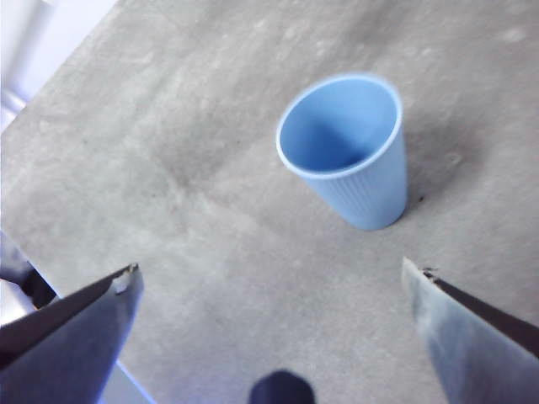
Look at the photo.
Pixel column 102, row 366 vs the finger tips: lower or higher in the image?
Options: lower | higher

lower

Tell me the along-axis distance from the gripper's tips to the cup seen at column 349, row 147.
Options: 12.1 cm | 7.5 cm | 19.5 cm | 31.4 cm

19.5 cm

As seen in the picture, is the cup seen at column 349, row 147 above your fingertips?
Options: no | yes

yes

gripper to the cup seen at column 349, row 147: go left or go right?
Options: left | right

right

